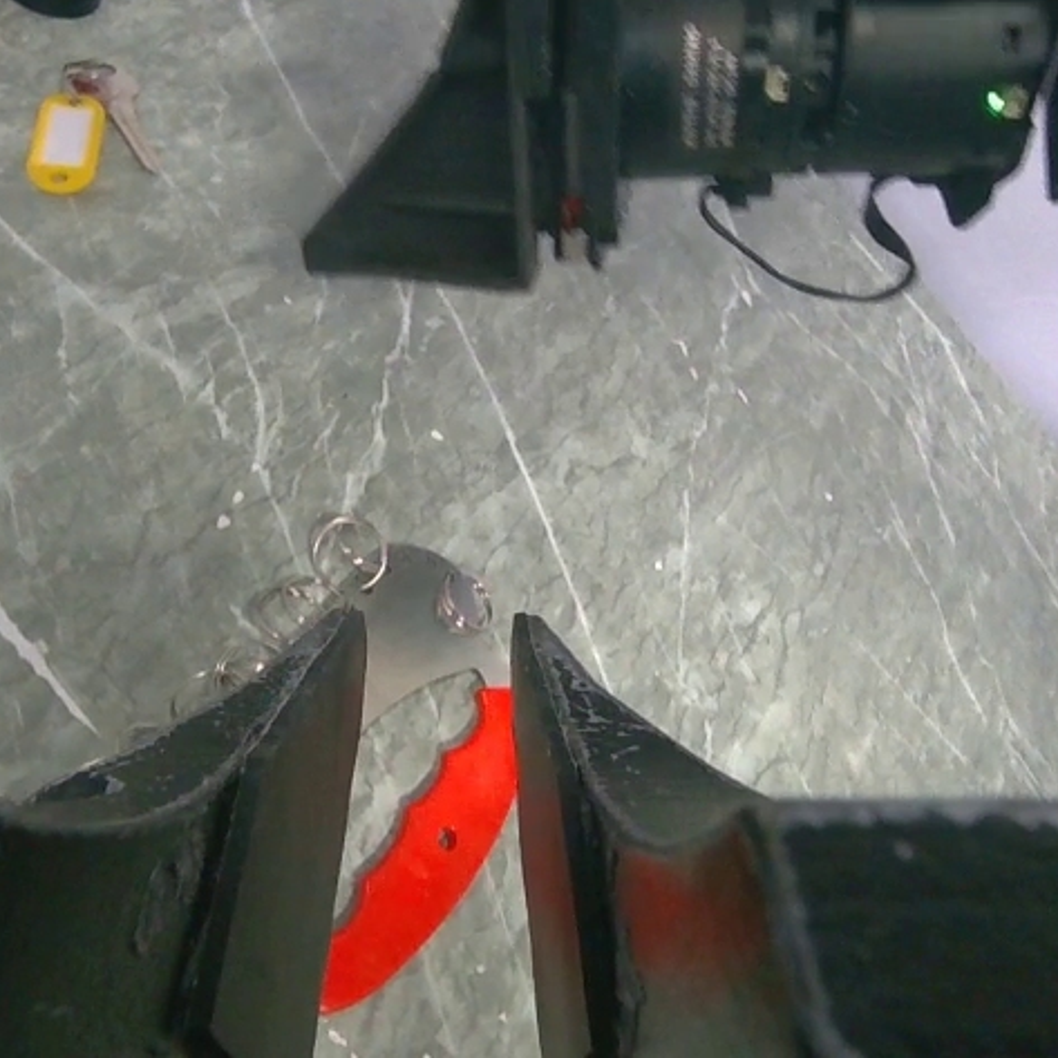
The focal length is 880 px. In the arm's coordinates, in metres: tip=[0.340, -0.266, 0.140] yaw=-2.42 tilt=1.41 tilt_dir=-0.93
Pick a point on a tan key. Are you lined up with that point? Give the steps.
Tan key: at (108, 83)
Going straight down, the gripper lands at: (265, 792)
Gap right in the image ≈ -0.097 m
Gap up in the image ≈ 0.250 m
Image right, in the arm's axes = (cos(yaw), sin(yaw)) = (cos(-2.42), sin(-2.42)) = (-0.751, -0.661)
Image up, in the arm's axes = (-sin(yaw), cos(yaw)) = (0.661, -0.751)
Move = gap right * image right + gap up * image up = -0.097 * (-0.751, -0.661) + 0.250 * (0.661, -0.751) = (0.238, -0.124) m
New position = tip + move = (0.340, -0.266) + (0.238, -0.124) = (0.578, -0.390) m
Length of the move = sqrt(0.238^2 + (-0.124)^2) = 0.268 m
Lined up (within 0.02 m)? 0.268 >= 0.02, so no
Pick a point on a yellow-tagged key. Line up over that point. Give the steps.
Yellow-tagged key: at (63, 153)
Going straight down, the gripper lands at: (265, 792)
Gap right in the image ≈ -0.102 m
Gap up in the image ≈ 0.202 m
Image right, in the arm's axes = (cos(yaw), sin(yaw)) = (cos(-2.42), sin(-2.42)) = (-0.751, -0.661)
Image up, in the arm's axes = (-sin(yaw), cos(yaw)) = (0.661, -0.751)
Move = gap right * image right + gap up * image up = -0.102 * (-0.751, -0.661) + 0.202 * (0.661, -0.751) = (0.210, -0.084) m
New position = tip + move = (0.340, -0.266) + (0.210, -0.084) = (0.550, -0.350) m
Length of the move = sqrt(0.210^2 + (-0.084)^2) = 0.226 m
Lined up to begin with (within 0.02 m)? 0.226 >= 0.02, so no
